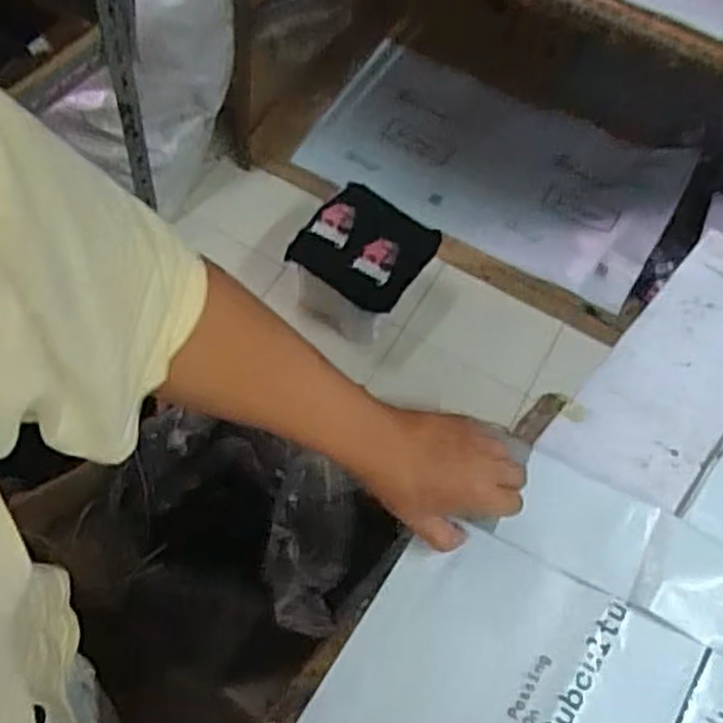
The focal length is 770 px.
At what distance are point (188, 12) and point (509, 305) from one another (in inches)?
35.69

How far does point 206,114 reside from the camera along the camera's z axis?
5.331 ft

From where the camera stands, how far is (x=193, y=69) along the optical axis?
5.351ft

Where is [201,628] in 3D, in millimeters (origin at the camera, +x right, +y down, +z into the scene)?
(-266, 443, 1280)

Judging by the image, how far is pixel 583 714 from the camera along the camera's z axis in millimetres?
584

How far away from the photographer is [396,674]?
612 mm

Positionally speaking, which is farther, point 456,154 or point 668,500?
point 456,154

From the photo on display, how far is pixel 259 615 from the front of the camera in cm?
127.4

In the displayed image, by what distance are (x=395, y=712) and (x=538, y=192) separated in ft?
5.209

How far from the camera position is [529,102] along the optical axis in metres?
2.056

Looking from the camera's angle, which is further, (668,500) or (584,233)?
(584,233)

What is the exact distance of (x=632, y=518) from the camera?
656 mm

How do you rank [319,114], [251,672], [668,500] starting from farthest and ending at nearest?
[319,114] > [251,672] > [668,500]

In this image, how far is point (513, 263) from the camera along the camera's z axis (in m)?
1.881

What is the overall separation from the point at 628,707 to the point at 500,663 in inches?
3.93

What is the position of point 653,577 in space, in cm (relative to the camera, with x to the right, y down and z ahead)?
(23.9, 17.7, 63.1)

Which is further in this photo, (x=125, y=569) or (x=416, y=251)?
(x=416, y=251)

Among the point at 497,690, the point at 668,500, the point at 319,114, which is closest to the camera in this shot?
the point at 497,690

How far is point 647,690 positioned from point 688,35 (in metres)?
0.996

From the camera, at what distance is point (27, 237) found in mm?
267

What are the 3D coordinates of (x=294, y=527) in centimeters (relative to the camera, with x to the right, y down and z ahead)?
(-7.5, 18.6, 86.3)

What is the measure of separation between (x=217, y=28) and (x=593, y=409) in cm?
120.2

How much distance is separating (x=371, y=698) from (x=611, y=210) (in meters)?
1.606
